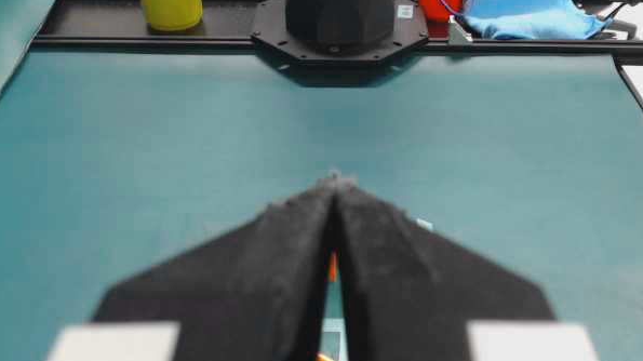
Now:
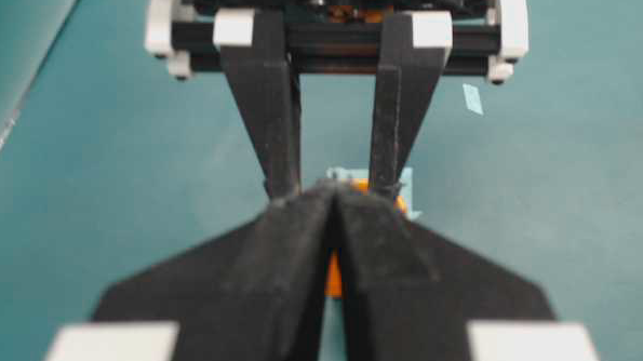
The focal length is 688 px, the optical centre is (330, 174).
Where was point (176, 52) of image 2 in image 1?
moved
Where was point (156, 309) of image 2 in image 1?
on the gripper
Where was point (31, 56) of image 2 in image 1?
out of view
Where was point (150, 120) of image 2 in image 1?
[65, 243]
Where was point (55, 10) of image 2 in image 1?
out of view
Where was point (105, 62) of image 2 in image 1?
[23, 167]
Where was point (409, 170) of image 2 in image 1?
hidden
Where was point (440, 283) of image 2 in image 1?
on the gripper
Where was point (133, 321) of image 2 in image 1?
on the gripper
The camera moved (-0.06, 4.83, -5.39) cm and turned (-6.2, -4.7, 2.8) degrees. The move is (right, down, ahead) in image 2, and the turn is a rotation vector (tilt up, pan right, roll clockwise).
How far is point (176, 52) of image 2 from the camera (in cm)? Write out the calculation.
Same point in image 1: it moved, so can't triangulate
Estimated depth ≈ 23.8 cm
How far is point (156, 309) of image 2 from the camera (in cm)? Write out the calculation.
Same point in image 1: it moves with the camera, so can't triangulate
Estimated depth ≈ 6.4 cm
